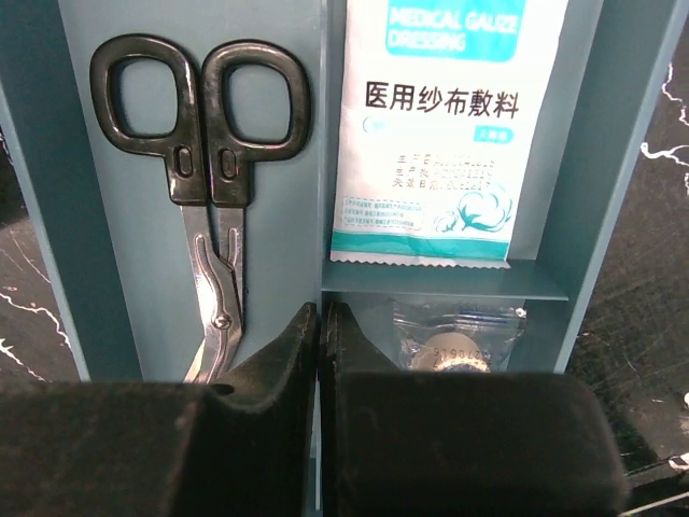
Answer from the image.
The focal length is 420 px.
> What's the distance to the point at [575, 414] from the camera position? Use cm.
approx. 3.2 centimetres
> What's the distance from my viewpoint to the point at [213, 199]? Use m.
approx. 0.131 metres
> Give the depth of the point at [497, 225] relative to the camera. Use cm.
approx. 13.8 centimetres
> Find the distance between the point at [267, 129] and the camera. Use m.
approx. 0.126 metres
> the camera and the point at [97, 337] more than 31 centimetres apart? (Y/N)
N
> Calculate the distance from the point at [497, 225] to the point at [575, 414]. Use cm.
approx. 11.3 centimetres
